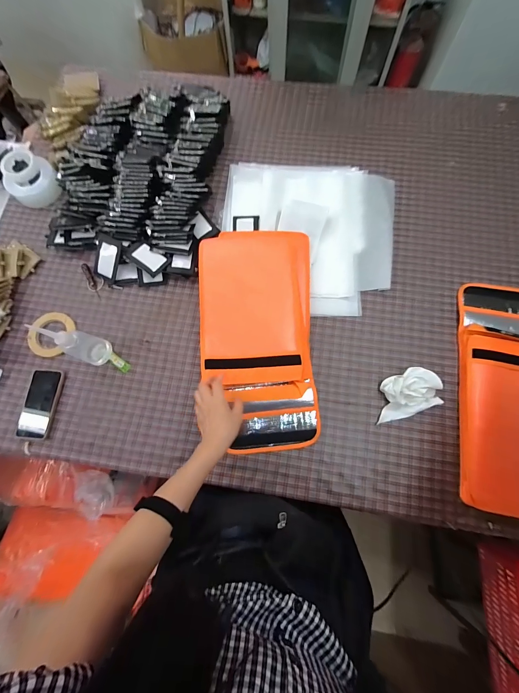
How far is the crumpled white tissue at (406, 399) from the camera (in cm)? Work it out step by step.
Endpoints: (380, 412), (443, 388)
True span ≈ 14.9 cm
Apparent span = √((443 - 380)² + (412 - 388)²) = 67 px
Focal length ≈ 280 px
Depth = focal length · true span / apparent span = 280 · 14.9 / 67 = 62.3 cm
